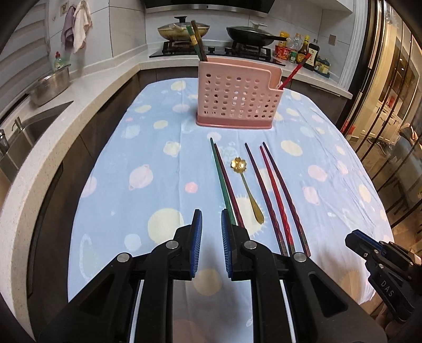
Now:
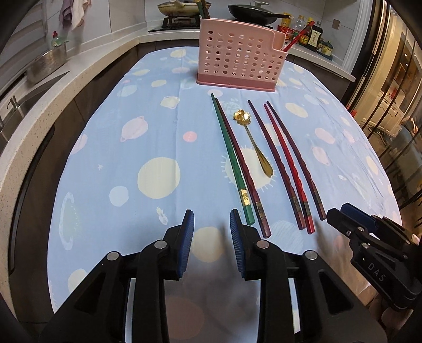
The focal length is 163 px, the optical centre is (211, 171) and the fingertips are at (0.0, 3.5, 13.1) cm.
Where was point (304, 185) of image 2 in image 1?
[292, 228]
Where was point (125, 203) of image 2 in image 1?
[138, 248]
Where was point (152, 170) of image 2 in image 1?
[160, 220]
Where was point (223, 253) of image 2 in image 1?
[219, 289]
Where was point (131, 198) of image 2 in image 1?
[144, 244]
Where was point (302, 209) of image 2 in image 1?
[289, 250]
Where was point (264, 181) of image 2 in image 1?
[256, 227]
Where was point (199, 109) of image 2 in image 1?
[199, 157]
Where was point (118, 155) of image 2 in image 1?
[128, 203]
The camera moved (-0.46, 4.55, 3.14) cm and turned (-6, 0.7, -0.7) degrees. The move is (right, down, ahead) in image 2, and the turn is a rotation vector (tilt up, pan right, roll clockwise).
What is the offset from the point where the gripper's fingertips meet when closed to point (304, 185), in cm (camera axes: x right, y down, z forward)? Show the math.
In image 1: (292, 228)
Lens distortion: too large to triangulate
Depth by eye ≈ 18.9 cm
Right of the camera ≈ 12.2 cm
Down from the camera ≈ 1.9 cm
Offset = (right, down, depth) - fingertips = (12.2, 1.9, 18.9) - (0.0, 3.5, 13.1) = (12.2, -1.6, 5.8) cm
Between the fingers? no
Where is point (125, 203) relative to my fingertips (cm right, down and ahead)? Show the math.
In image 1: (138, 248)
Lens distortion: too large to triangulate
Depth by eye ≈ 15.6 cm
Right of the camera ≈ -9.3 cm
Down from the camera ≈ 3.5 cm
Offset = (right, down, depth) - fingertips = (-9.3, 3.5, 15.6) - (0.0, 3.5, 13.1) = (-9.3, 0.0, 2.5) cm
Between the fingers? no
